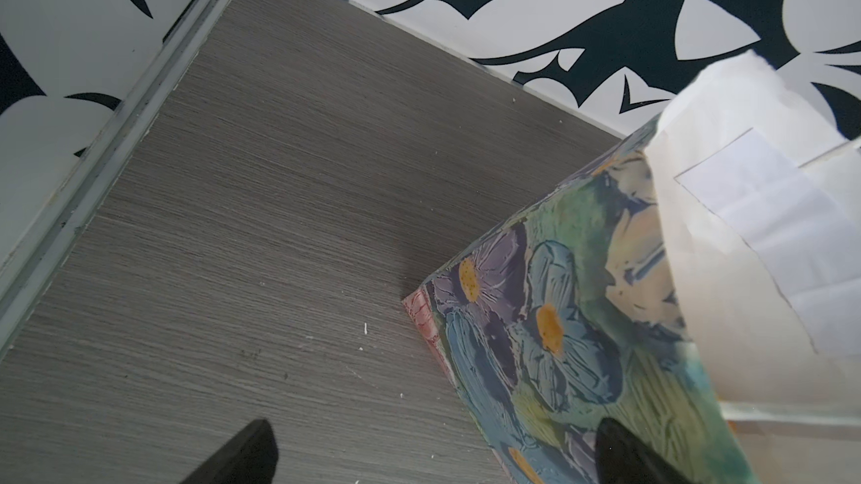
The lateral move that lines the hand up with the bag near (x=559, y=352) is 5.5 cm to the right.
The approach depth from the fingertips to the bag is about 3.9 cm.
